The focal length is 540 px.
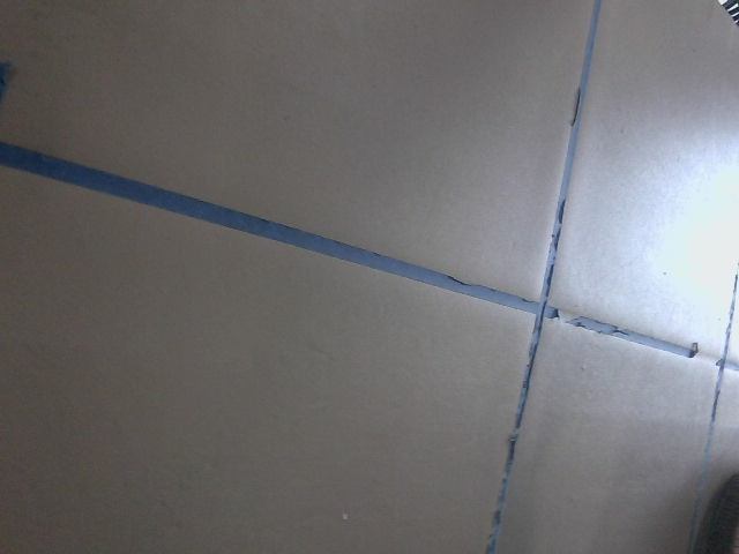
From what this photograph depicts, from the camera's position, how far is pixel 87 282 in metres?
0.25

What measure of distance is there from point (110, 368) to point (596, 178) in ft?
1.40

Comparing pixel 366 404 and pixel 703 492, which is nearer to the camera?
pixel 366 404

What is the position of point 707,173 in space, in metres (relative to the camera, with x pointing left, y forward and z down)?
(-0.393, 0.625, -0.124)

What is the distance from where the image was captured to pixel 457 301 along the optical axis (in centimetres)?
39.7

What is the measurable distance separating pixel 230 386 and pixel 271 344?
32mm

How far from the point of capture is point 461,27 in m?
0.38

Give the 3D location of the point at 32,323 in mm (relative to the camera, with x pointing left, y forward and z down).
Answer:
(151, 240, 20)

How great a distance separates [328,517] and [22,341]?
20.6 centimetres

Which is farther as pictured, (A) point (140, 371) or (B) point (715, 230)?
(B) point (715, 230)

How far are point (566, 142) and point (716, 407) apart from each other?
453 millimetres

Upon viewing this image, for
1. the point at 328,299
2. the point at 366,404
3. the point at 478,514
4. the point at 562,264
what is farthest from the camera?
the point at 562,264

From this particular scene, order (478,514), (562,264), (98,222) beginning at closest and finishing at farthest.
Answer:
1. (98,222)
2. (478,514)
3. (562,264)

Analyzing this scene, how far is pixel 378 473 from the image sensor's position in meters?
0.36

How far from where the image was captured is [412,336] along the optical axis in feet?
1.22

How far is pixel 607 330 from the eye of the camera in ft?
1.71

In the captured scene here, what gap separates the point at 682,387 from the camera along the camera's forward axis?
624 mm

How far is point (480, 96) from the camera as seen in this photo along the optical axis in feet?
1.30

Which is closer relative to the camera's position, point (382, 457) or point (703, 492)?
point (382, 457)

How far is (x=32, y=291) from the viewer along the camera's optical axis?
0.784 feet

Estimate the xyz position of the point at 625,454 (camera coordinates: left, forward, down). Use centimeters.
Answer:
(-26.5, 55.6, 18.1)

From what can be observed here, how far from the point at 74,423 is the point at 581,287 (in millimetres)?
412

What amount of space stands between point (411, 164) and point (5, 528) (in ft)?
0.97
